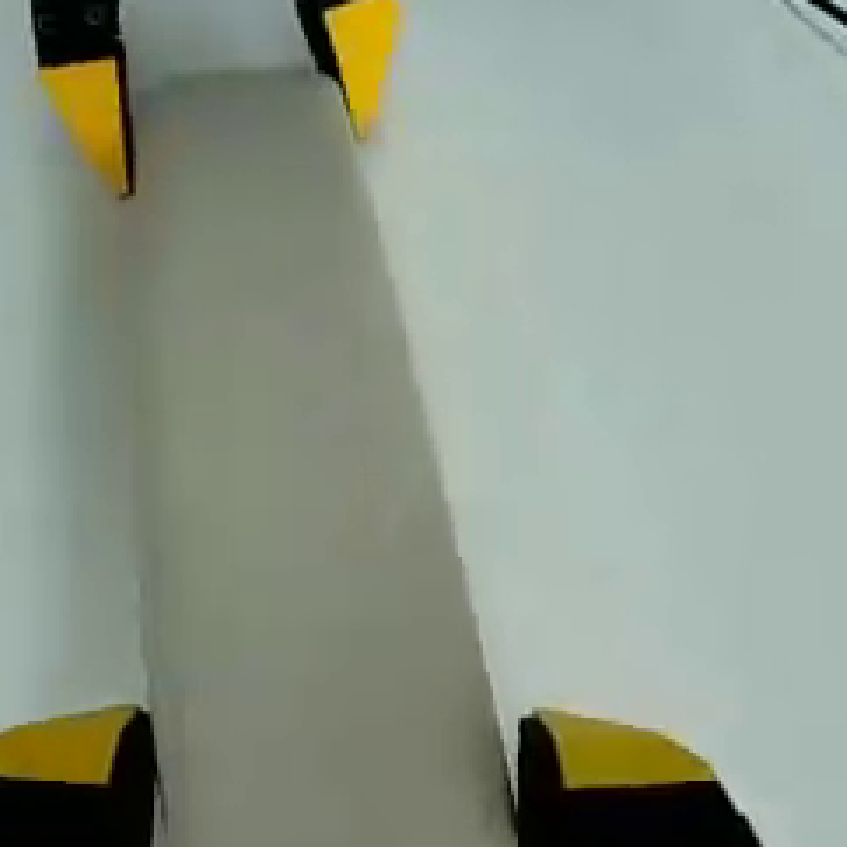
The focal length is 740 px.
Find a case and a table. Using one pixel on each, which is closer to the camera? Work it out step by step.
Case: at (281, 565), depth ≈ 11.4 cm
Table: at (806, 425), depth ≈ 17.0 cm
Comparison: 11.4 < 17.0
Closer: case
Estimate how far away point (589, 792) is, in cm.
8.0
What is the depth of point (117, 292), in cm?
18.7
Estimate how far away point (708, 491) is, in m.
0.160
